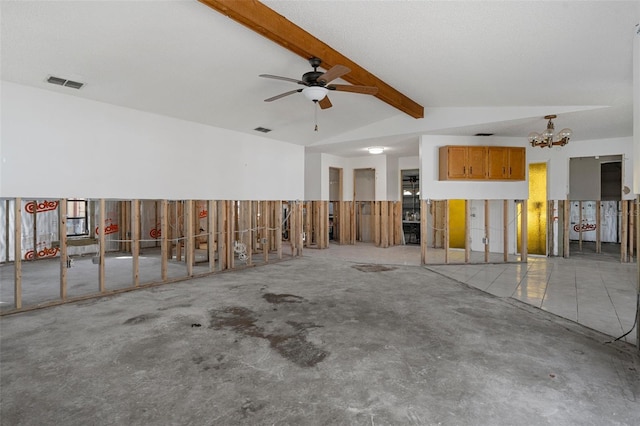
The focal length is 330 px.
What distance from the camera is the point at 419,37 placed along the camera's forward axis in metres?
3.72

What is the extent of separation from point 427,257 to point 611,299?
152 inches

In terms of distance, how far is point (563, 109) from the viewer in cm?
576

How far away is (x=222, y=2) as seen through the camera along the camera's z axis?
9.96ft

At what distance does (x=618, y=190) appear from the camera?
11.1 metres

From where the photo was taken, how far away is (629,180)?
313 inches

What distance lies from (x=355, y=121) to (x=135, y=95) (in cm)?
433

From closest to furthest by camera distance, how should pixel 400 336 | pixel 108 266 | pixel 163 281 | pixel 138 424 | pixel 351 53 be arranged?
pixel 138 424
pixel 400 336
pixel 351 53
pixel 163 281
pixel 108 266

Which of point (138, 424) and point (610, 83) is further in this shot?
point (610, 83)

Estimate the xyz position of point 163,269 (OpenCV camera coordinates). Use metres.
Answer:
(-2.69, 0.97, 5.71)

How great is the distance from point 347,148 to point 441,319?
635cm

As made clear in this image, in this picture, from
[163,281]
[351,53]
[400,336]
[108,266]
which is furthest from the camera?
[108,266]

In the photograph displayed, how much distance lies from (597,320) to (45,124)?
7.31 metres

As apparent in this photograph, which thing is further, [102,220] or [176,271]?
[176,271]

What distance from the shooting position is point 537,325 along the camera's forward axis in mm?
3682

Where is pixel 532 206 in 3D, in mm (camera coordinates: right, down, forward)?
(5499, -168, 8594)

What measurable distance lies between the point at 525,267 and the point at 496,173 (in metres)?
2.09

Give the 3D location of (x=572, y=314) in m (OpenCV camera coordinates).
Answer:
(3.06, 1.23, 4.03)

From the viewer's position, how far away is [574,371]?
267 cm

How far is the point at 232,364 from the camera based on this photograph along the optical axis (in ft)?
9.18

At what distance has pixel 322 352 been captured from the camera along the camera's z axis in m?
3.02

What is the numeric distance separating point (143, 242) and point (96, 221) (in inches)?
52.6

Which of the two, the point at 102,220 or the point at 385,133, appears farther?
the point at 385,133
